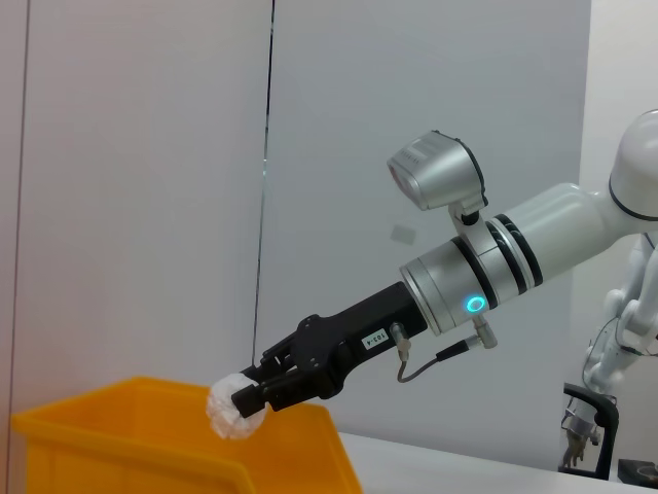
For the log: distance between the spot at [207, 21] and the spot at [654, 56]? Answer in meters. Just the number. 2.156
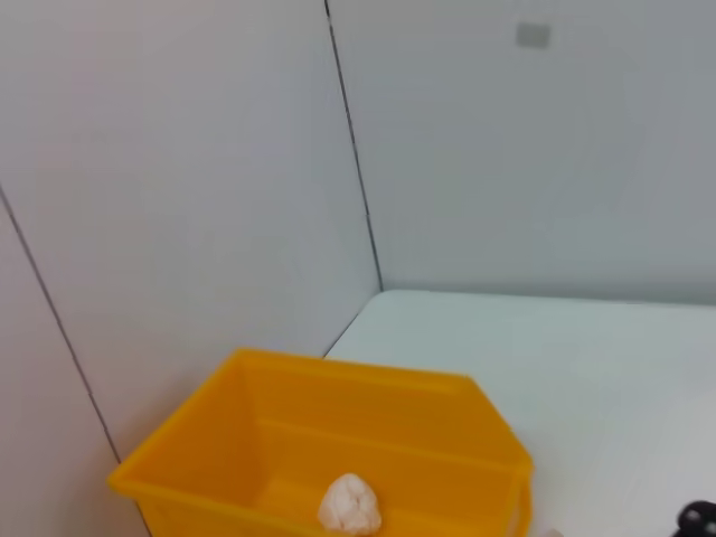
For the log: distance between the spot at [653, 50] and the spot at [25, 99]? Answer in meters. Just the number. 0.495
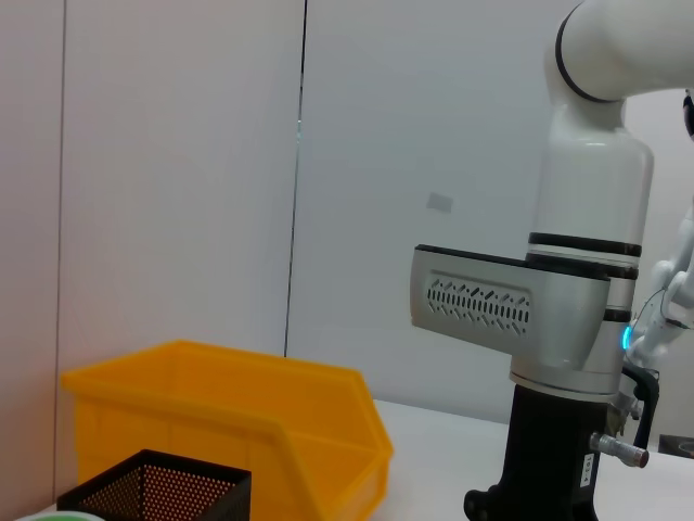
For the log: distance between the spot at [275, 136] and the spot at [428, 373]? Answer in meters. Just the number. 0.360
